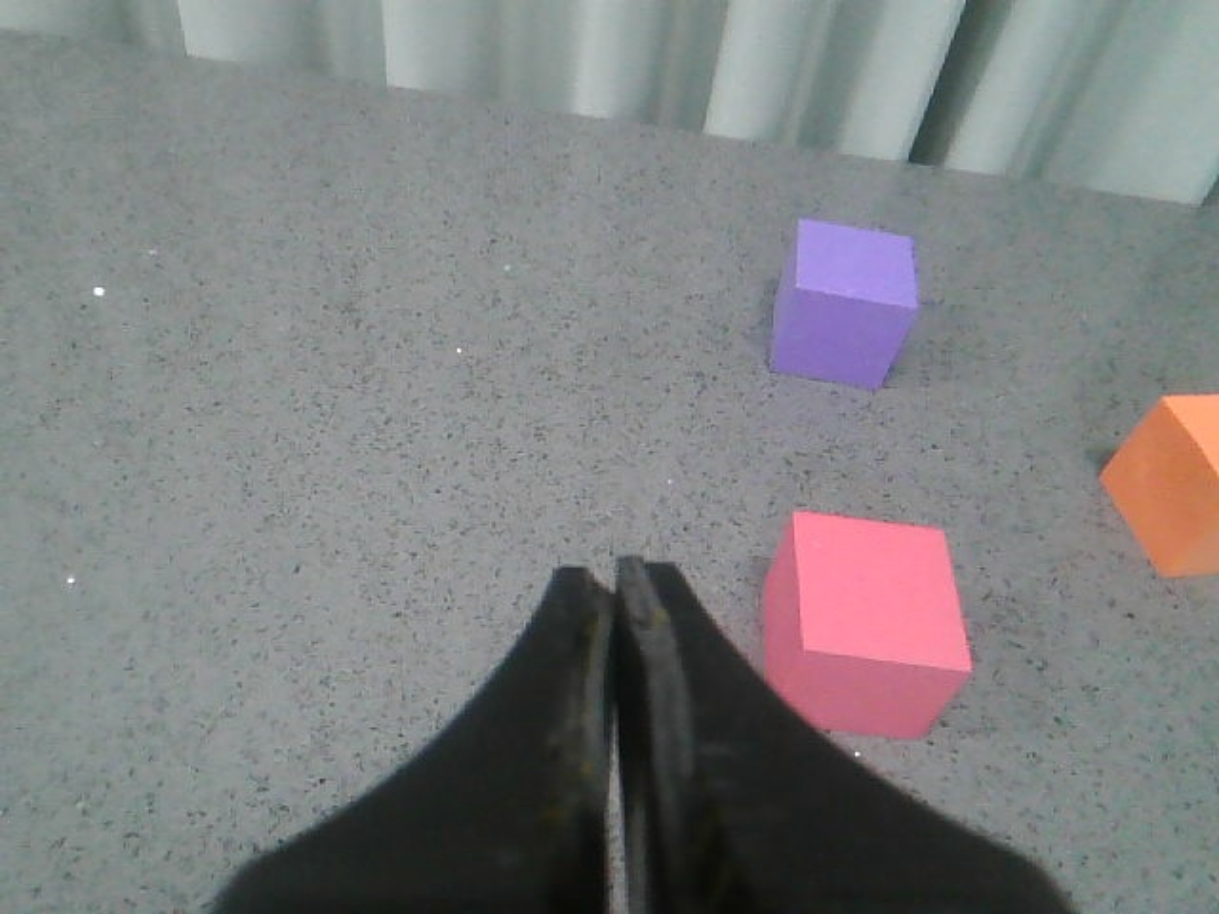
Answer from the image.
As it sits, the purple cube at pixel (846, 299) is 0.060 meters tall.
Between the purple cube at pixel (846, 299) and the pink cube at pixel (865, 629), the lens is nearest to the pink cube.
